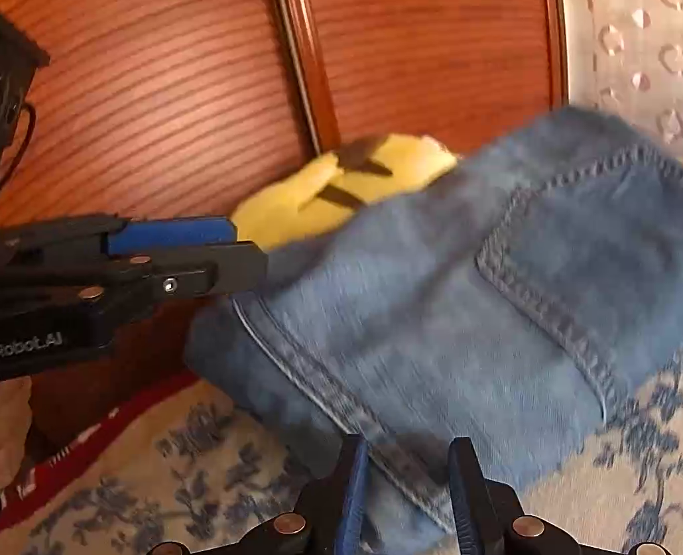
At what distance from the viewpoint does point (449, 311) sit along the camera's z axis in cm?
14.8

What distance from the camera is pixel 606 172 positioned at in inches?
7.47

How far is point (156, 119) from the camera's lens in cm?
54.5

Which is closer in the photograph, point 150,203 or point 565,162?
point 565,162

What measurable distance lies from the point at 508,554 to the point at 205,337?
0.470 ft

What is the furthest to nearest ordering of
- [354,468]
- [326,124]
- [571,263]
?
[326,124] → [571,263] → [354,468]

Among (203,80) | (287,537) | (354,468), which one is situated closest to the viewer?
(287,537)

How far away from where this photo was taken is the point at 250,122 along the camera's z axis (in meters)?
0.62

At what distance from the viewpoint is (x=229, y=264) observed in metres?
0.14

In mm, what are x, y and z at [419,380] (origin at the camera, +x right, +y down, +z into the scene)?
(26, 34, 130)

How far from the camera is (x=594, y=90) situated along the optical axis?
61.64 inches

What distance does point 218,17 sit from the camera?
1.719ft

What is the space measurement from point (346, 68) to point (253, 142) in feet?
0.64

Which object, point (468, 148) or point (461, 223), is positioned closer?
point (461, 223)

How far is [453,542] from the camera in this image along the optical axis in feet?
0.40

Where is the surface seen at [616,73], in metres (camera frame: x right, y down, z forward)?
(1.195, -1.020, 1.414)

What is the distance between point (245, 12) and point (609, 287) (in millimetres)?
643

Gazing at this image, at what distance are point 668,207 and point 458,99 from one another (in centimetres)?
69.6

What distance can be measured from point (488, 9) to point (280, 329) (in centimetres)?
88.8

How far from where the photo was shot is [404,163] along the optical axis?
0.54 metres

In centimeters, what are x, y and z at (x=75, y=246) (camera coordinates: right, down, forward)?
(-12.2, -1.9, 15.9)

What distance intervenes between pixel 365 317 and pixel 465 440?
0.191 ft

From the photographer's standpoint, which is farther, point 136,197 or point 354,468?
point 136,197
